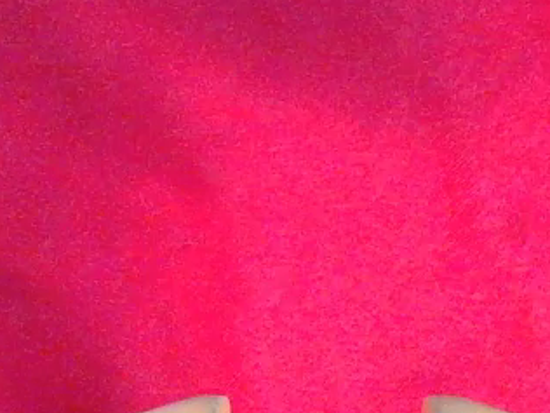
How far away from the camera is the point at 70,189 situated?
11.4cm

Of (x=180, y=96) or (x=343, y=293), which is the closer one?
(x=180, y=96)

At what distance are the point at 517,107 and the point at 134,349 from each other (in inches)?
3.33

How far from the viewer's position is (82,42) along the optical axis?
0.106m

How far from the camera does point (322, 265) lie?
5.23 inches

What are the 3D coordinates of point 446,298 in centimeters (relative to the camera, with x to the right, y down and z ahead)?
(3.6, 1.9, 14.2)

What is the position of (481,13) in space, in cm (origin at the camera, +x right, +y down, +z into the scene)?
(3.7, -3.5, 11.9)

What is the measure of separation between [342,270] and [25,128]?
0.063 m

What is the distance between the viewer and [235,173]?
0.120 metres

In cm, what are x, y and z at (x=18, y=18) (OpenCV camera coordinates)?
(-3.8, -2.8, 10.2)

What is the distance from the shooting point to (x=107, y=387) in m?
0.127

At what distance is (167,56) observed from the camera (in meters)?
0.110

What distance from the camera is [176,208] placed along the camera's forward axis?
12.0 centimetres

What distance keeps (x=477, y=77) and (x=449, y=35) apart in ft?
0.034

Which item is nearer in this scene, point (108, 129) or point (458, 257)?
point (108, 129)

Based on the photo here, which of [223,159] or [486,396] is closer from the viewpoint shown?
[223,159]

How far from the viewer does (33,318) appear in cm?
12.0

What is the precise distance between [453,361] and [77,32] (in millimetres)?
100

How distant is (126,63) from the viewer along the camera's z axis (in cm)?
10.9

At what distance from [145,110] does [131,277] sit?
3.0 centimetres

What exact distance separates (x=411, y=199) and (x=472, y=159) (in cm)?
1.4
